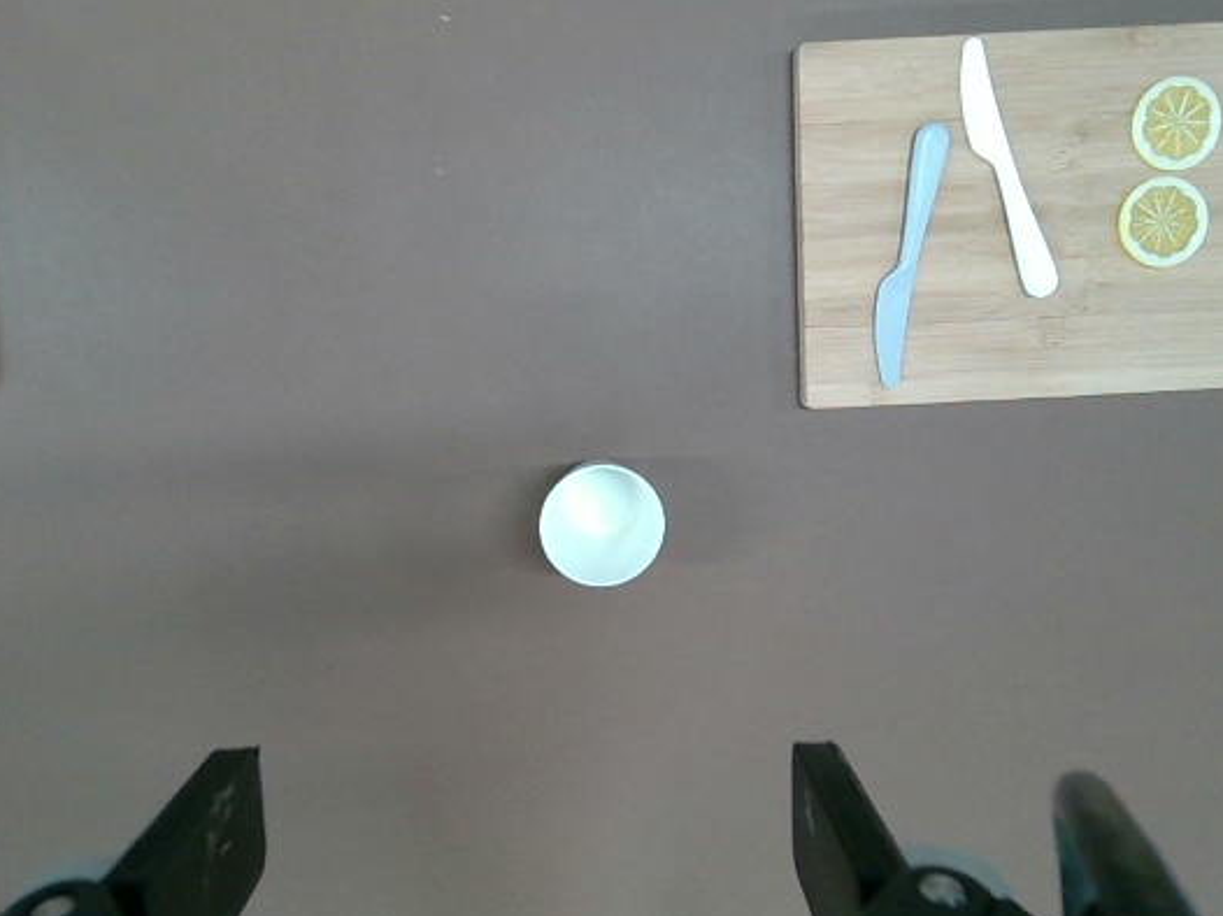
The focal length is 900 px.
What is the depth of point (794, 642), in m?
0.65
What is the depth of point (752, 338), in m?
0.62
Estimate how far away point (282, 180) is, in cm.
60.2
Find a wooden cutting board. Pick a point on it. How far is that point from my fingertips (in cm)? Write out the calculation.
Where the fingertips would meet: pixel (527, 759), depth: about 16.4 cm
Wooden cutting board: pixel (1198, 324), depth: about 60.4 cm
Ahead = object depth - fingertip depth = 60.4 - 16.4 = 44.0 cm
Right of the fingertips: about 42.5 cm
Down from the fingertips: about -13.2 cm
Straight-line distance = sqrt(ahead^2 + right^2 + down^2) = sqrt(44.0^2 + 42.5^2 + (-13.2)^2) = 62.6 cm
